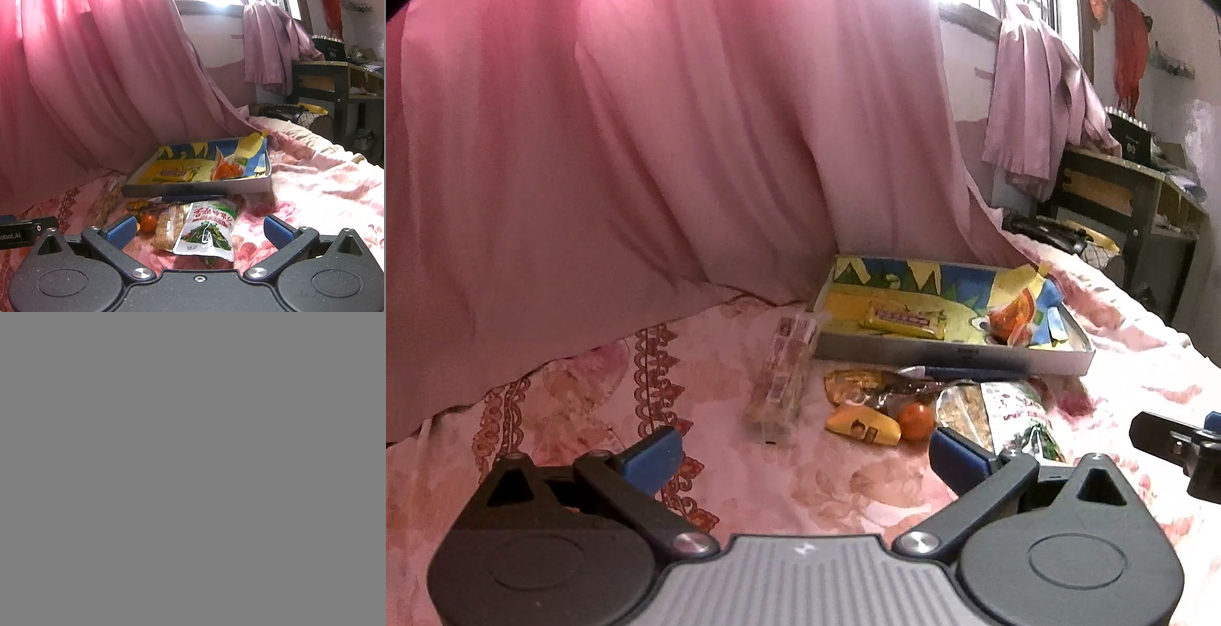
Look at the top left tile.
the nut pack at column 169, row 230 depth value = 32.1 cm.
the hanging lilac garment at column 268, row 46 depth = 73.8 cm.
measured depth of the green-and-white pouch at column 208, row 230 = 29.0 cm.
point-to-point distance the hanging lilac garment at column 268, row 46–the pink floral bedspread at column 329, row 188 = 68.8 cm.
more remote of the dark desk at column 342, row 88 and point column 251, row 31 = Point column 251, row 31.
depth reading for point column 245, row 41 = 78.1 cm.
